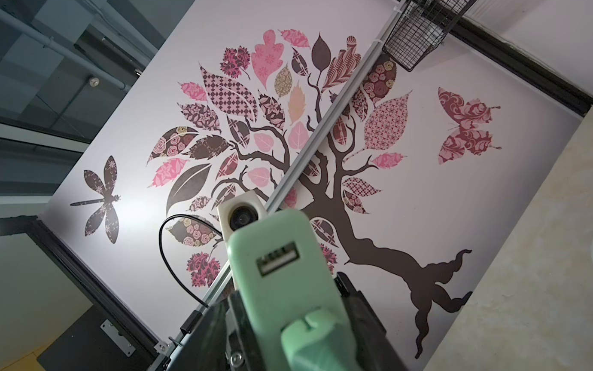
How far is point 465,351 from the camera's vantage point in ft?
1.843

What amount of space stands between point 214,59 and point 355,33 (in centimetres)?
38.2

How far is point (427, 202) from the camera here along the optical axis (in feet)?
2.335

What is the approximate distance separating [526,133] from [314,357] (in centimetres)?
83.9

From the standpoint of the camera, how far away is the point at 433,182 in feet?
2.333

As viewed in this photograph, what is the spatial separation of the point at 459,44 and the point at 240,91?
568 millimetres

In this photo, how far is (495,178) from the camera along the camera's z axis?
702 millimetres

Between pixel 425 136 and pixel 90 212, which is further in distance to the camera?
pixel 90 212

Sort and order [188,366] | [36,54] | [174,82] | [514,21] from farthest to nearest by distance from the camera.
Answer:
[36,54], [174,82], [514,21], [188,366]

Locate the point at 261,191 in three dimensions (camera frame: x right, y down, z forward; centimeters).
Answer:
(-9.1, 1.0, 73.4)

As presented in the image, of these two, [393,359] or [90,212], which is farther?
[90,212]

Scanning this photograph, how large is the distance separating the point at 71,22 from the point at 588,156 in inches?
104.77

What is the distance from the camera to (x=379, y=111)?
28.36 inches

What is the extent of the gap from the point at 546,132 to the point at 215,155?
2.624ft

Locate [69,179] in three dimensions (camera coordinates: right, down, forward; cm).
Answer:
(-62.1, -1.6, 76.4)

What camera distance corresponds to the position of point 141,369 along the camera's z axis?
830mm

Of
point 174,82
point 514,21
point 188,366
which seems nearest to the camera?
point 188,366

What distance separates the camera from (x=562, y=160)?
0.611 meters

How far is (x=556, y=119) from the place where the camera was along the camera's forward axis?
69.4 cm

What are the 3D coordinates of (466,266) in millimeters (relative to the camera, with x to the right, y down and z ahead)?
(386, 167, 704)

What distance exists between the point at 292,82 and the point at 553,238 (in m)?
0.597

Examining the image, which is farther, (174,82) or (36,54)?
(36,54)

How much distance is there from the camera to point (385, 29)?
2.271 ft
